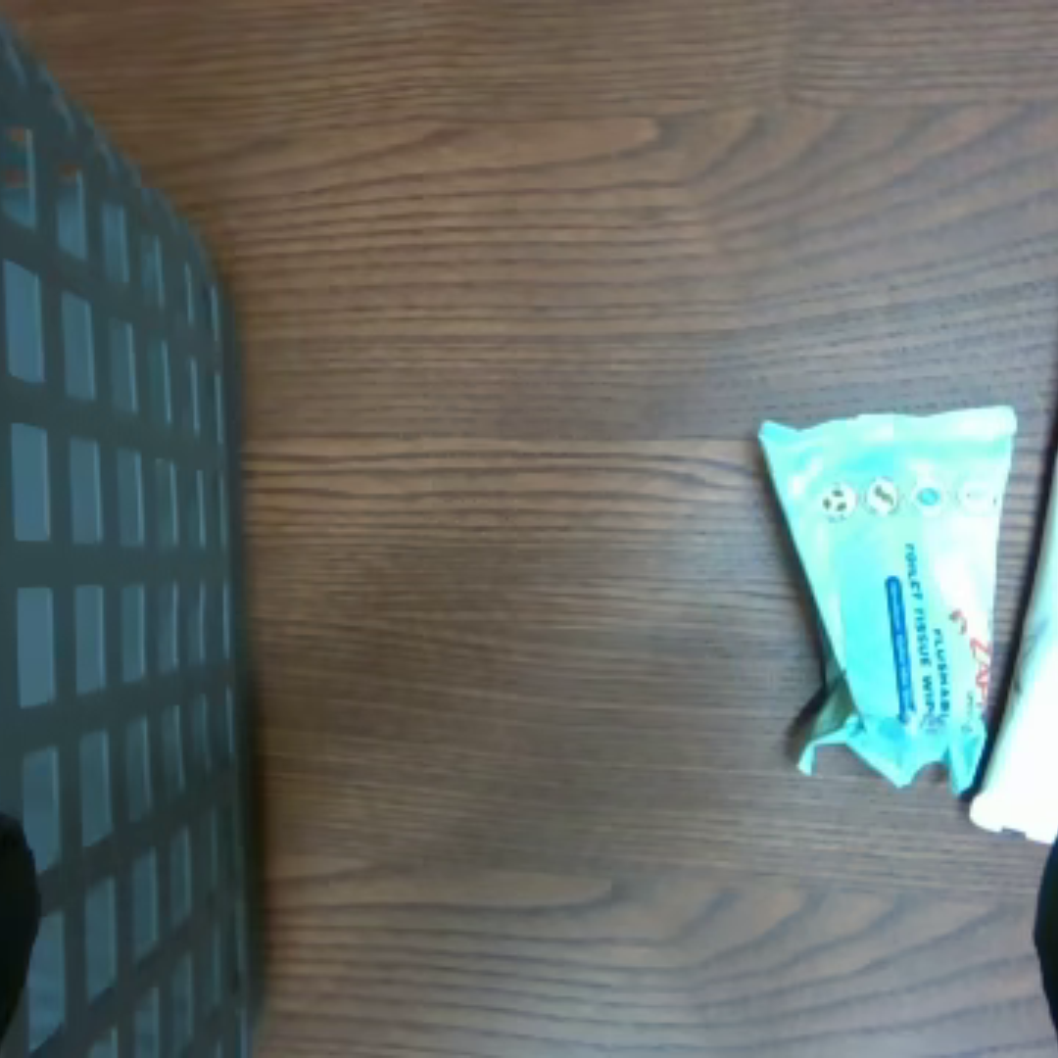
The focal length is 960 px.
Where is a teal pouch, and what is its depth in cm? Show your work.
Location: (886, 480)
Edge pixels: (886, 414), (907, 784)
Apparent size = √((907 − 886)² + (784 − 414)²) = 371 px
Physical size ≈ 12.3 cm
Depth = focal length × physical size / apparent size = 960 × 12.3 / 371 = 31.8 cm
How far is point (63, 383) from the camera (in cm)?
23.2
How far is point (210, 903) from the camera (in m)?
0.319
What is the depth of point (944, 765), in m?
0.337
